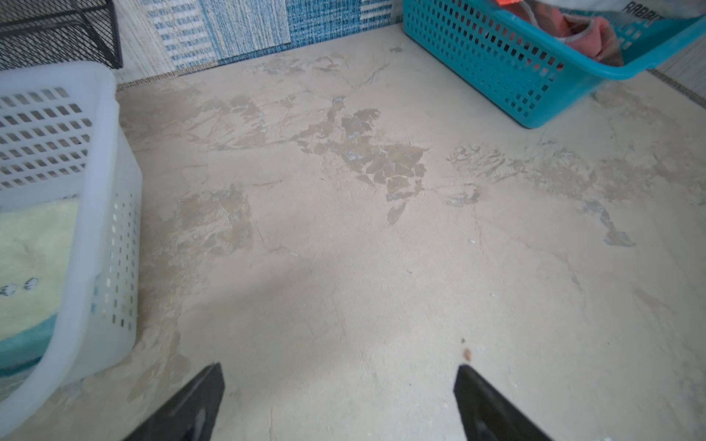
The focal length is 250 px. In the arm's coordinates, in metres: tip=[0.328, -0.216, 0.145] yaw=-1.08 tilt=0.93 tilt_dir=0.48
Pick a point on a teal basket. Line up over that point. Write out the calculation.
Teal basket: pixel (530, 74)
Spot straight below the gripper: (335, 349)
Error right in the image ≈ 0.237 m
Error up in the image ≈ 0.275 m
Image right, in the arm's axes = (cos(yaw), sin(yaw)) = (cos(-1.08), sin(-1.08)) = (0.471, -0.882)
Image up, in the arm's axes = (-sin(yaw), cos(yaw)) = (0.882, 0.471)
Move = error right * image right + error up * image up = 0.237 * (0.471, -0.882) + 0.275 * (0.882, 0.471) = (0.354, -0.080) m
New position = tip + move = (0.328, -0.216) + (0.354, -0.080) = (0.682, -0.296) m
Length of the move = sqrt(0.354^2 + (-0.080)^2) = 0.363 m
Lined up before moving (within 0.02 m)? 0.363 >= 0.02, so no
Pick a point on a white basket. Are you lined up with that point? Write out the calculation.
White basket: pixel (67, 155)
Spot straight below the gripper: (335, 349)
Error right in the image ≈ -0.277 m
Error up in the image ≈ 0.171 m
Image right, in the arm's axes = (cos(yaw), sin(yaw)) = (cos(-1.08), sin(-1.08)) = (0.471, -0.882)
Image up, in the arm's axes = (-sin(yaw), cos(yaw)) = (0.882, 0.471)
Move = error right * image right + error up * image up = -0.277 * (0.471, -0.882) + 0.171 * (0.882, 0.471) = (0.020, 0.325) m
New position = tip + move = (0.328, -0.216) + (0.020, 0.325) = (0.348, 0.109) m
Length of the move = sqrt(0.020^2 + 0.325^2) = 0.326 m
Lined up (within 0.02 m)? 0.326 >= 0.02, so no
